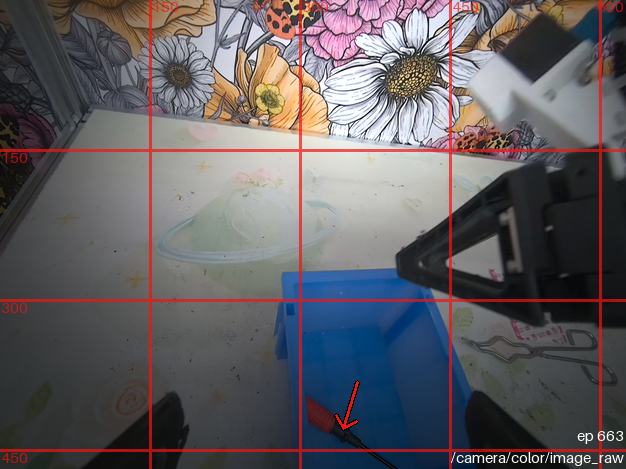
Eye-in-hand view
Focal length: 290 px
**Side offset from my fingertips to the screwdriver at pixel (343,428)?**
19 mm right.

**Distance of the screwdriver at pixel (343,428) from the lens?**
Approx. 293 mm.

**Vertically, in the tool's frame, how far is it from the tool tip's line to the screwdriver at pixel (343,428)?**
198 mm down.

